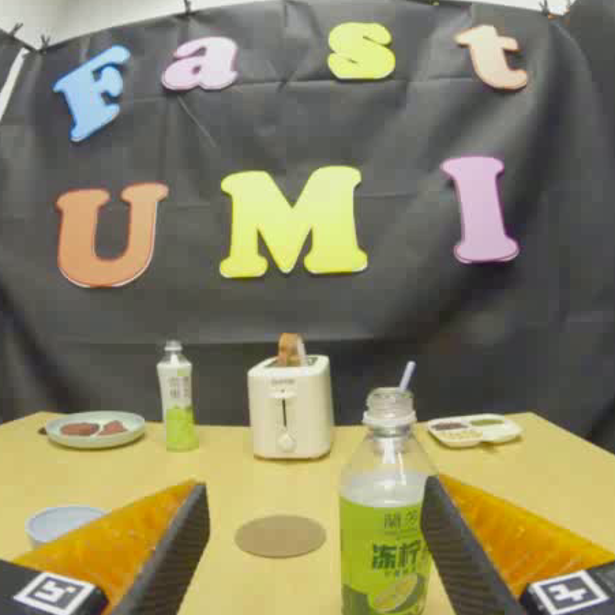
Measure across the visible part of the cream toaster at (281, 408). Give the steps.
Actual size: about 13.0 cm
Edges: (250, 410), (332, 406)
Size in the image = sqrt((332 - 250)^2 + (410 - 406)^2) = 82 px
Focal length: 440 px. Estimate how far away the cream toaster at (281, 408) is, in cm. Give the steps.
Depth = focal length * actual size / size in the image = 440 * 13.0 / 82 = 69.8 cm
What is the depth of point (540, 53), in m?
0.908
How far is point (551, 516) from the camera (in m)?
0.399
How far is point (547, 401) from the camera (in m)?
0.892
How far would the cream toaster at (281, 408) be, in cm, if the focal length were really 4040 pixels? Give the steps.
Depth = focal length * actual size / size in the image = 4040 * 13.0 / 82 = 640.5 cm
